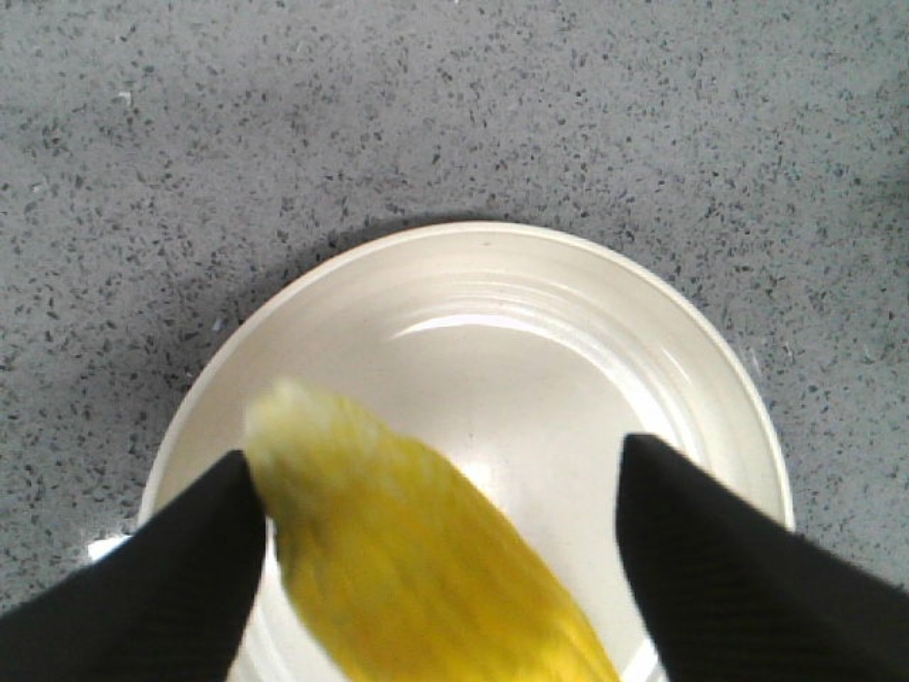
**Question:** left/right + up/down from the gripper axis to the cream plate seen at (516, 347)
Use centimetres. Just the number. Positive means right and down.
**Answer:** 2.7, 2.4

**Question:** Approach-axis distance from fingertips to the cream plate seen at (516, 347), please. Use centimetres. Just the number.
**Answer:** 10.8

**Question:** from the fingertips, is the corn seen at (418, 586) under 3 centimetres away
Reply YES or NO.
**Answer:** YES.

